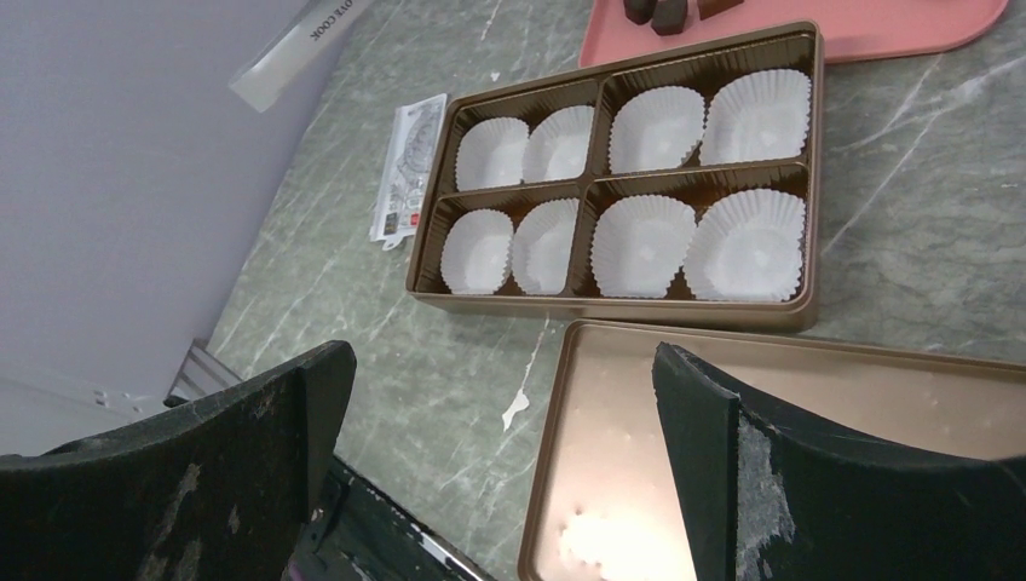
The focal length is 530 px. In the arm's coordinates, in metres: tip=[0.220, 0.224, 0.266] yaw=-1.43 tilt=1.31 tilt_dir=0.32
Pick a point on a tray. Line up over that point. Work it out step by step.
Tray: pixel (941, 404)
Spot straight below the gripper: (722, 437)
Offset right in the picture ≈ 0.121 m
Offset up in the picture ≈ 0.010 m
Picture right, in the arm's axes = (cos(yaw), sin(yaw)) = (cos(-1.43), sin(-1.43)) = (0.140, -0.990)
Picture up, in the arm's axes = (-sin(yaw), cos(yaw)) = (0.990, 0.140)
Move = offset right × picture right + offset up × picture up = 0.121 × (0.140, -0.990) + 0.010 × (0.990, 0.140) = (0.027, -0.118) m
New position = tip + move = (0.220, 0.224) + (0.027, -0.118) = (0.247, 0.106) m
Distance to move = √(0.027² + (-0.118)²) = 0.121 m
Already lined up (within 0.02 m)? 0.121 ≥ 0.02, so no
